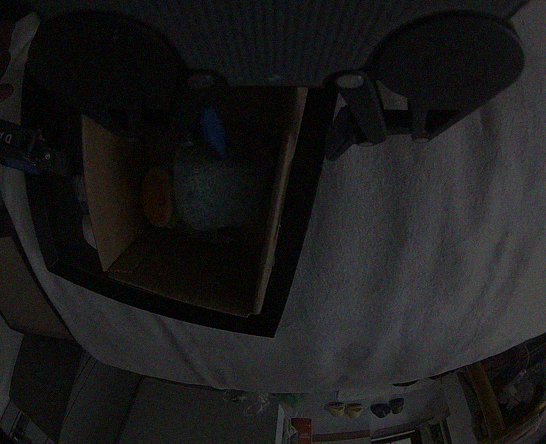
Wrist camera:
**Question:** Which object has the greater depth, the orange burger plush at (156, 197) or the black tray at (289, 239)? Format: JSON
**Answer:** {"estimate": "black tray"}

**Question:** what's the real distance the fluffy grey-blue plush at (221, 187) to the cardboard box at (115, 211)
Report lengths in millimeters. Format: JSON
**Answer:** {"estimate_mm": 112}

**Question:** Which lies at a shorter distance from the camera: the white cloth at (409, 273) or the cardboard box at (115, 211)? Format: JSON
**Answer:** {"estimate": "cardboard box"}

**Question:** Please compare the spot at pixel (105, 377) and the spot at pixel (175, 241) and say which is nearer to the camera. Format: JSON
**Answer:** {"estimate": "spot at pixel (175, 241)"}

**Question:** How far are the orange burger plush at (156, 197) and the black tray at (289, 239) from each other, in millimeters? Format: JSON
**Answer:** {"estimate_mm": 131}

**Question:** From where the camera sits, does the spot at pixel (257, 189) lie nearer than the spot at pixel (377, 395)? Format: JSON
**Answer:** {"estimate": true}

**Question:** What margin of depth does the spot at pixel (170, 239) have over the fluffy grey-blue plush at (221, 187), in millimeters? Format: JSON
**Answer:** {"estimate_mm": 86}

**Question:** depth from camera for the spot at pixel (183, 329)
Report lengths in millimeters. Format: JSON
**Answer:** {"estimate_mm": 361}

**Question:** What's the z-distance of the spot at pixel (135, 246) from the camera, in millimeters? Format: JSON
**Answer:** {"estimate_mm": 221}

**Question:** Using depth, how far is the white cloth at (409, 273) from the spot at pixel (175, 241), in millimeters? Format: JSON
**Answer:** {"estimate_mm": 276}

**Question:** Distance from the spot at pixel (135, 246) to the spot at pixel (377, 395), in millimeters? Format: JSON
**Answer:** {"estimate_mm": 1663}

